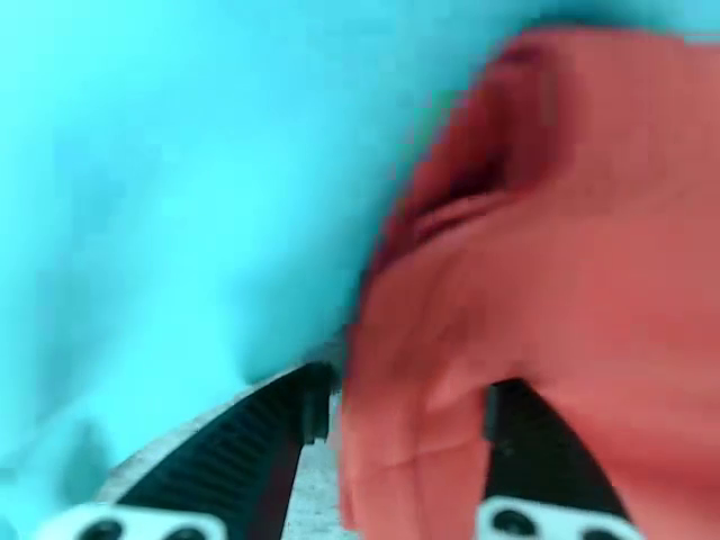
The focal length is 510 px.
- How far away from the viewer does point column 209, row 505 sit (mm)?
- about 82mm
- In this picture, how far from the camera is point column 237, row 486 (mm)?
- about 86mm
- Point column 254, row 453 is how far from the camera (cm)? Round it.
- about 9cm
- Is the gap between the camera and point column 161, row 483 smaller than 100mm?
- yes
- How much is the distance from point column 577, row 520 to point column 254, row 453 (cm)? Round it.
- about 5cm
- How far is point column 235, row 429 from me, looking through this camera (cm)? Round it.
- about 10cm
